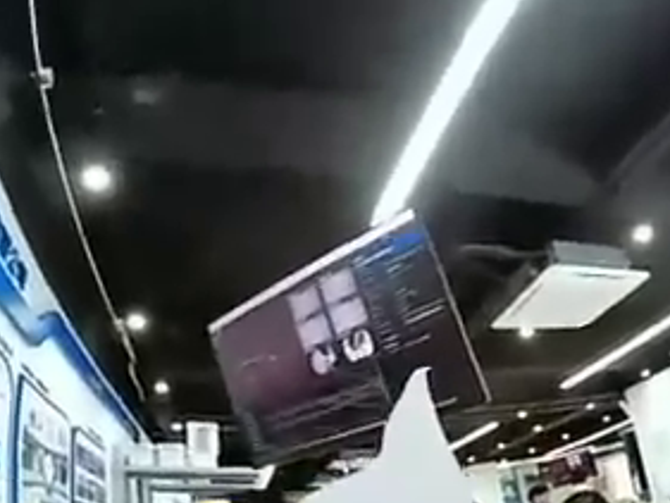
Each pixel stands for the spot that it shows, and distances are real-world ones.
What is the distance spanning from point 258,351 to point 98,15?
5.764ft

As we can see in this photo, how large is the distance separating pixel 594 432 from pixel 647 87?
383.3 centimetres

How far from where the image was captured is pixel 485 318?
3.77 meters

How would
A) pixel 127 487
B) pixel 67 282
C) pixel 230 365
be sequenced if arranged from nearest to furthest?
pixel 230 365 → pixel 67 282 → pixel 127 487

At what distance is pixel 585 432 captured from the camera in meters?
4.45

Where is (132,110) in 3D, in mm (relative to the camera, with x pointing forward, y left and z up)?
(2336, 1055, 706)

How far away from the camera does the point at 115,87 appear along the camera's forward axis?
7.259ft

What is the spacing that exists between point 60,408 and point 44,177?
1.50 meters

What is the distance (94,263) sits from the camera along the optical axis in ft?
10.64

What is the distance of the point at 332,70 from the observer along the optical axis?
221.7cm

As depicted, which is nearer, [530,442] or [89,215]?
[89,215]

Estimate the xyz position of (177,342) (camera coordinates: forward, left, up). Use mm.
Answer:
(4120, 1374, -732)

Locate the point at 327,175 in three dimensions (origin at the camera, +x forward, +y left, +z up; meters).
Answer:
(2.749, 0.048, 0.416)

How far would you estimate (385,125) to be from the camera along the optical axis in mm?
2480

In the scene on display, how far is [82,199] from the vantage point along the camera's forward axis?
279.5 centimetres

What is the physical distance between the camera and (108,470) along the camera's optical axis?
12.706ft

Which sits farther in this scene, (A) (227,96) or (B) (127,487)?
(B) (127,487)

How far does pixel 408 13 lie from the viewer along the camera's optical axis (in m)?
1.97

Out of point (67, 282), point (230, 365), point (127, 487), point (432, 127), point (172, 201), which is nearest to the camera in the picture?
point (230, 365)

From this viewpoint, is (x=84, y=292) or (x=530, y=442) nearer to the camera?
(x=84, y=292)

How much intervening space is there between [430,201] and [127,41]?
1912 mm

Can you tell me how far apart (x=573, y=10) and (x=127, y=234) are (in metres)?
2.82

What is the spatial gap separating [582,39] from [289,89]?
4.603 feet
